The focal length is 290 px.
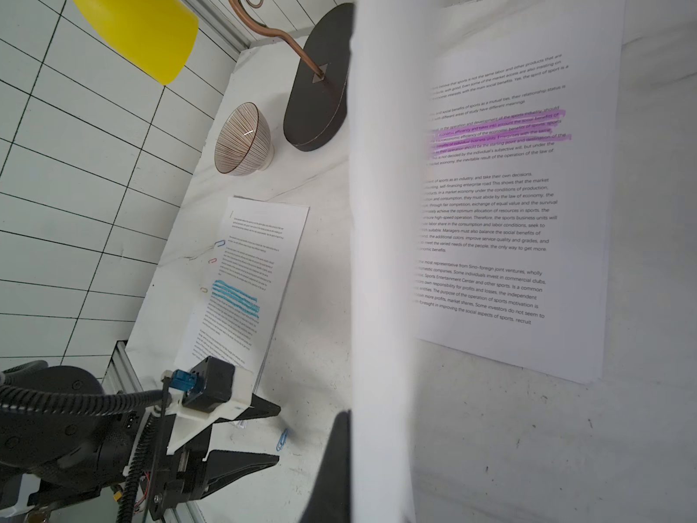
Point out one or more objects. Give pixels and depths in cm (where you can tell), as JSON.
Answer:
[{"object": "orange-red paperclip", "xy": [212, 260], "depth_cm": 54.1}, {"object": "gold paperclip", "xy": [204, 290], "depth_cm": 53.5}, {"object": "blue-band document", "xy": [253, 271]}]

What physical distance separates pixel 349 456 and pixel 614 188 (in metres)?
0.274

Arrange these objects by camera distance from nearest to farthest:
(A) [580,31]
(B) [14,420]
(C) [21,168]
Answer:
1. (B) [14,420]
2. (A) [580,31]
3. (C) [21,168]

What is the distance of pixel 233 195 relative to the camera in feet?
1.814

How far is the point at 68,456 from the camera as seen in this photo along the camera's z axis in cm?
21.9

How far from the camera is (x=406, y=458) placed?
268mm

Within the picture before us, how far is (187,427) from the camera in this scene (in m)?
0.244

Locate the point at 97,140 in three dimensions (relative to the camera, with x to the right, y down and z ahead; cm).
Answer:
(-50.0, -22.5, 58.7)

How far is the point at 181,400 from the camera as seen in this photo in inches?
9.53

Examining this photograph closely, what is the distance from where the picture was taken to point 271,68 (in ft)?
1.903

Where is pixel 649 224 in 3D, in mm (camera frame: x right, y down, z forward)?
(217, -25, 208)

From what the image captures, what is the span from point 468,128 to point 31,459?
43.6 centimetres

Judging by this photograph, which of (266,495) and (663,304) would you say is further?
(266,495)

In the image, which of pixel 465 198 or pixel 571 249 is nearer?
pixel 571 249

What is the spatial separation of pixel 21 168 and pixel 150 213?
20.7cm

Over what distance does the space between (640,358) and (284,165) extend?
463 millimetres

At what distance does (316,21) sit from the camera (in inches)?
20.85

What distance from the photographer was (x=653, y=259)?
0.665ft
